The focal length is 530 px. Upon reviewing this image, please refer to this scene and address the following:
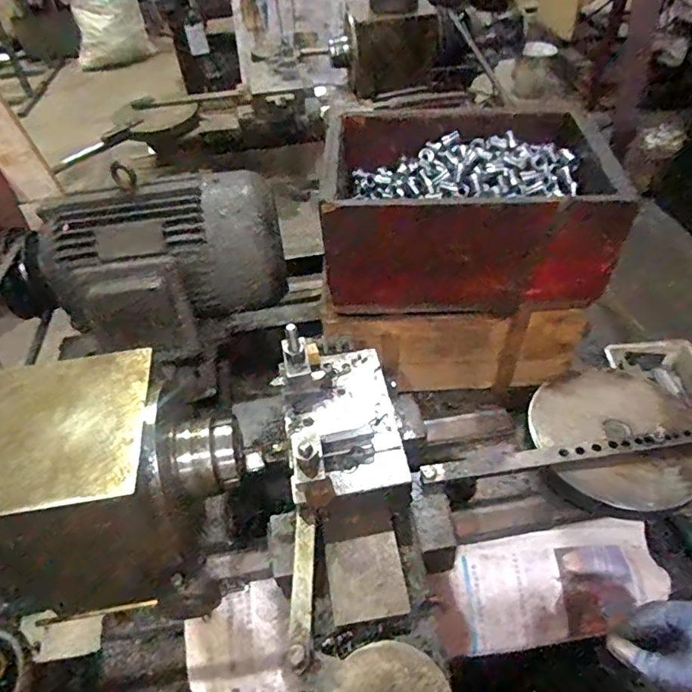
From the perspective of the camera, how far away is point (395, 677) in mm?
396

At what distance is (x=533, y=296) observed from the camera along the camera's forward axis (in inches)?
26.68

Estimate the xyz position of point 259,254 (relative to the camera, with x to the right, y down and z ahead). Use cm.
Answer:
(-11.4, -11.9, 71.2)

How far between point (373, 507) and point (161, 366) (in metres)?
0.36

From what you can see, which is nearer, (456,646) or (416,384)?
(456,646)

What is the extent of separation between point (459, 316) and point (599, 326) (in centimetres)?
36.1

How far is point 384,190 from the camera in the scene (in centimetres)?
73.6

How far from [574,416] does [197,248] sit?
508 millimetres

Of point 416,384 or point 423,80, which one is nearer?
point 416,384

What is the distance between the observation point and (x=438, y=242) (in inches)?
24.81

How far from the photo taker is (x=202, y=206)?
700 mm

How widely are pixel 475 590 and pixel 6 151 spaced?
897mm

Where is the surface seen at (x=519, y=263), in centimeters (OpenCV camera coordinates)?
(20.9, -9.7, 63.9)

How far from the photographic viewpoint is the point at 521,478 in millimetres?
580

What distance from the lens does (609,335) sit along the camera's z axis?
91.5 cm

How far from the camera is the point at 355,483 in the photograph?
0.49m

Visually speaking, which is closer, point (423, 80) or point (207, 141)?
point (423, 80)

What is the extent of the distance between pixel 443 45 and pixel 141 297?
921mm

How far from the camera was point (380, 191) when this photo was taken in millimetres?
737

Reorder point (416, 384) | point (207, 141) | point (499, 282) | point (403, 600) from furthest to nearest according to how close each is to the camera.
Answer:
point (207, 141) → point (416, 384) → point (499, 282) → point (403, 600)

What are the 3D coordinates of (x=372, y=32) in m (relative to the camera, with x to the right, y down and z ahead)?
(0.059, -0.665, 1.176)

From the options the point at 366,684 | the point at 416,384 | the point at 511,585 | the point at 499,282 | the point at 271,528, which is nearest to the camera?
the point at 366,684
